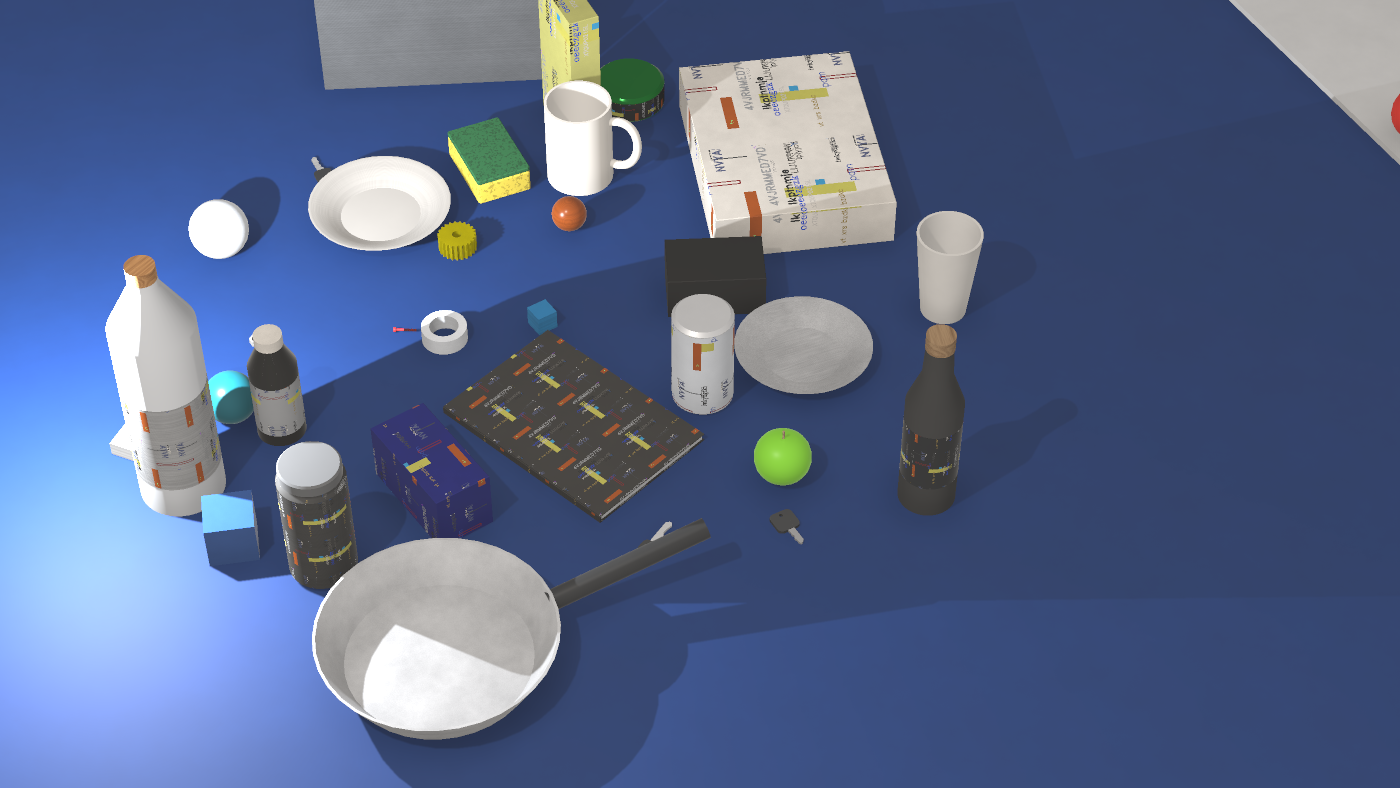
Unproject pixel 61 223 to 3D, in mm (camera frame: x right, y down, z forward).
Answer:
(-730, -195, 3047)

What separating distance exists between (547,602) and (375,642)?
17.4cm

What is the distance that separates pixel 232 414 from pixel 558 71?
596mm

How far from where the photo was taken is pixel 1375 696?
2580mm

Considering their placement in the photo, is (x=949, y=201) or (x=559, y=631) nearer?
(x=559, y=631)

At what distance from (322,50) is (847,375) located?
0.787 m

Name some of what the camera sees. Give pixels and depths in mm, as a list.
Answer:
- ball (231, 397): 2788 mm
- jar (315, 514): 2582 mm

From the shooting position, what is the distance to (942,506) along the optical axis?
2.736 metres

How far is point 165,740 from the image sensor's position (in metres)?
2.538

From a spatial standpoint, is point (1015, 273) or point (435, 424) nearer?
point (435, 424)

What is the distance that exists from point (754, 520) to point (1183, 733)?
48.8 cm

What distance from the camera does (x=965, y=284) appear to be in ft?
9.497

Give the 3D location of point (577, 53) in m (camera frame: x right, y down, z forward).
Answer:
(-0.140, -0.388, 3.038)

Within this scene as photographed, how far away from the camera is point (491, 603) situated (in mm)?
2652

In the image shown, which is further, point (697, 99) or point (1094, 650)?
point (697, 99)

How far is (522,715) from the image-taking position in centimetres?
256.0

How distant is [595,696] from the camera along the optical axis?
2.576 metres

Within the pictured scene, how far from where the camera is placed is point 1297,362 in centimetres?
289.8
